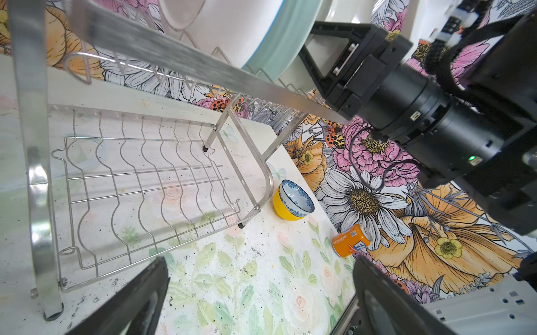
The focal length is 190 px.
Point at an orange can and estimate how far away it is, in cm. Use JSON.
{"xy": [350, 241], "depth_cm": 59.3}
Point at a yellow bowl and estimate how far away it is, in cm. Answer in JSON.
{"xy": [283, 211], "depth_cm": 52.9}
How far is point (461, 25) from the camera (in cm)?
15.2
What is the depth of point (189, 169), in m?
0.466
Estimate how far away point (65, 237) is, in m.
0.261
